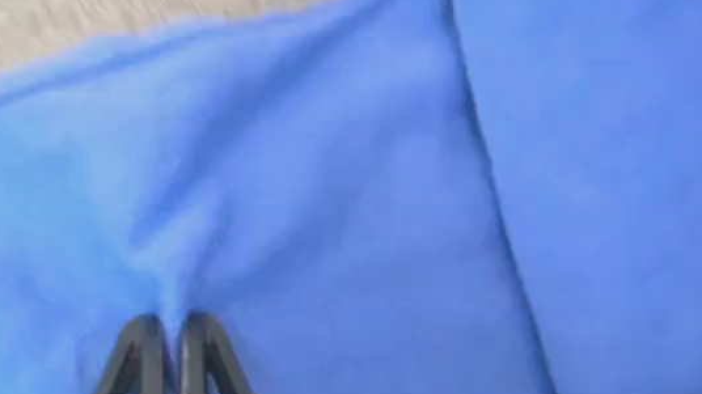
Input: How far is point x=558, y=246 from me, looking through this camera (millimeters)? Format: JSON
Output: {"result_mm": 114}
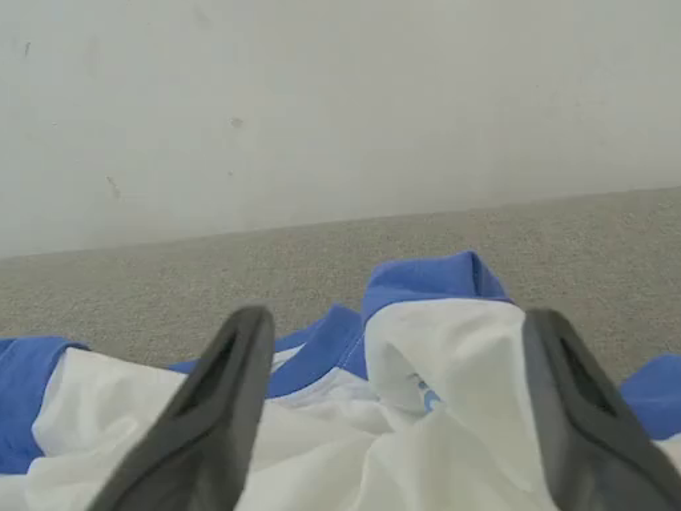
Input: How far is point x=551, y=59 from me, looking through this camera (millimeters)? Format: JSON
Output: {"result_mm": 505}
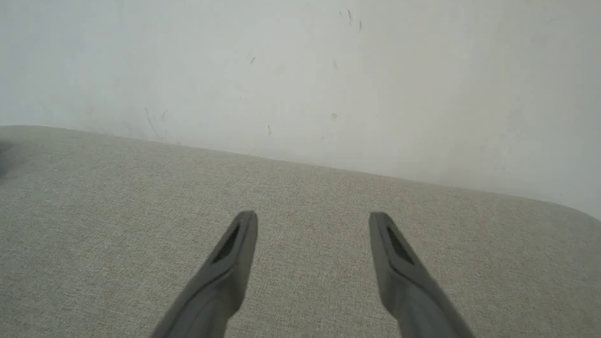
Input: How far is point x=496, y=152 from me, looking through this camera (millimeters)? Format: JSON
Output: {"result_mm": 519}
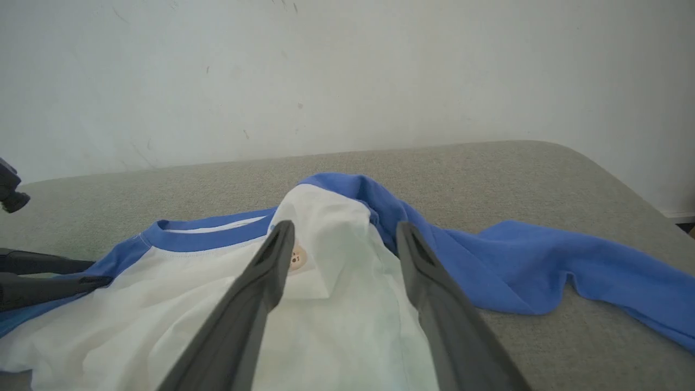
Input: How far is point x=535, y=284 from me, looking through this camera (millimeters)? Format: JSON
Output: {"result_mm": 188}
